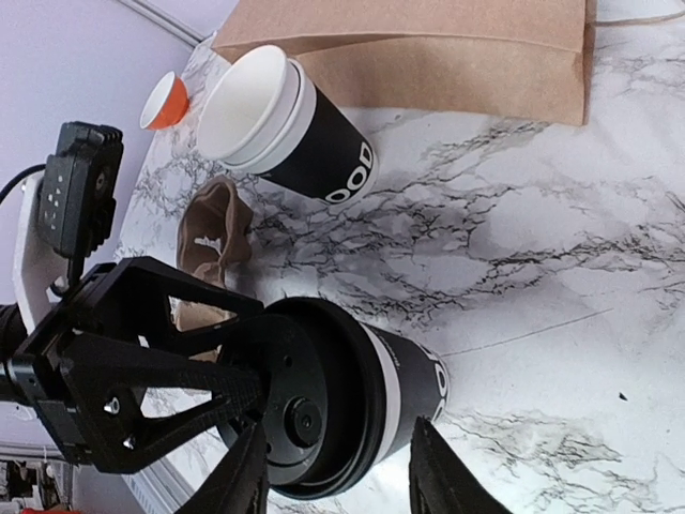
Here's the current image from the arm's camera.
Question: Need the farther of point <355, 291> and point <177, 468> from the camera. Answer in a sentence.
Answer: Measured from the camera, the farther of point <355, 291> and point <177, 468> is point <177, 468>.

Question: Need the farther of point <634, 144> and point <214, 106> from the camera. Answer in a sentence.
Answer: Measured from the camera, the farther of point <634, 144> and point <214, 106> is point <214, 106>.

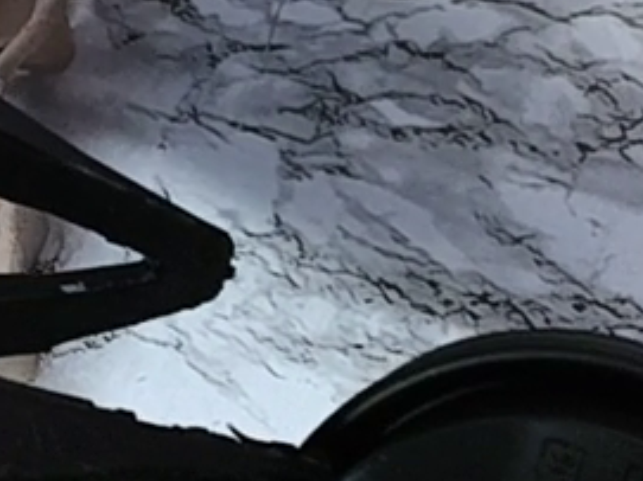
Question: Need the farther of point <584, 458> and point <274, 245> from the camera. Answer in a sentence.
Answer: Measured from the camera, the farther of point <584, 458> and point <274, 245> is point <274, 245>.

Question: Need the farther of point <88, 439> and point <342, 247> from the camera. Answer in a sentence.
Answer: Measured from the camera, the farther of point <88, 439> and point <342, 247> is point <342, 247>.

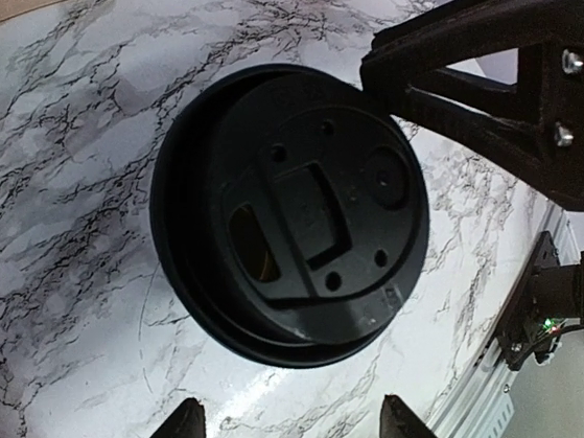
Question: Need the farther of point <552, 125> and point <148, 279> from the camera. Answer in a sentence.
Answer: Measured from the camera, the farther of point <552, 125> and point <148, 279> is point <148, 279>.

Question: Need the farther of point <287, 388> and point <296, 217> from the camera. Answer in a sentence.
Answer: Measured from the camera, the farther of point <287, 388> and point <296, 217> is point <287, 388>.

